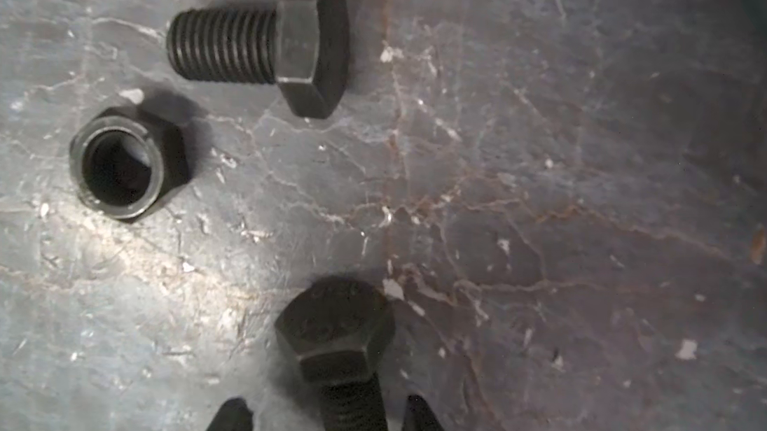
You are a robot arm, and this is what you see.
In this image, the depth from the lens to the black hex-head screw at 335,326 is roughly 9.7 centimetres.
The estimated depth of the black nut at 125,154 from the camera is 10.4 centimetres.
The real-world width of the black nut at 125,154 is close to 2.4 centimetres.
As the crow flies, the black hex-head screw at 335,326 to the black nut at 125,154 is 5.8 centimetres.
